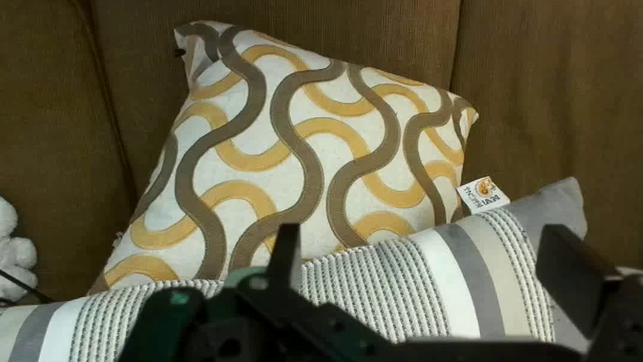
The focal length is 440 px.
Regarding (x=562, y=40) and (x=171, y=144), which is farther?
(x=562, y=40)

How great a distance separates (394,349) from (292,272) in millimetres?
49

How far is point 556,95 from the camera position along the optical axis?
28.41 inches

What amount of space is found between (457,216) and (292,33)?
14.17 inches

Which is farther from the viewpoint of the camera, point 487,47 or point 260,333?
point 487,47

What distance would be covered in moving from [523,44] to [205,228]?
0.564 meters

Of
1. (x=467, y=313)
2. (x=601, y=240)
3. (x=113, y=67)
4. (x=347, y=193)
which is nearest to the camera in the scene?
(x=467, y=313)

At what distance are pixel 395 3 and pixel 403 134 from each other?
0.765 feet

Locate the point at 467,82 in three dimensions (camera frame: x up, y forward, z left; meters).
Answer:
(0.158, 0.706, -0.235)

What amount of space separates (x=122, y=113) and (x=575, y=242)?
2.259ft

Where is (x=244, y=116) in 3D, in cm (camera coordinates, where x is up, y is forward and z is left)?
(7.5, 51.6, 8.9)

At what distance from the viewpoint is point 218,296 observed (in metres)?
0.119

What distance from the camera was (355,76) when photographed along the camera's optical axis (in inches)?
22.90

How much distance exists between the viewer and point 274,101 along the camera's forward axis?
0.524 meters

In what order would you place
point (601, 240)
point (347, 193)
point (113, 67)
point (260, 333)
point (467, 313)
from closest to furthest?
point (260, 333), point (467, 313), point (347, 193), point (113, 67), point (601, 240)

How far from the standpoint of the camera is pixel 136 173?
0.729 metres

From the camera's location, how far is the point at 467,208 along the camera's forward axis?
0.581 meters

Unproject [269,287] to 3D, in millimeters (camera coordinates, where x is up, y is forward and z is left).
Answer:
(-28, 115, 14)

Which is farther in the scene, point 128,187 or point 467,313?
point 128,187

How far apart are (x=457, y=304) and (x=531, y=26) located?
512 millimetres

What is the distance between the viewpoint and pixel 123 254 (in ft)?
1.521

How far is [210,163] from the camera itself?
1.616ft

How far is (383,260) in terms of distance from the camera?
412 mm
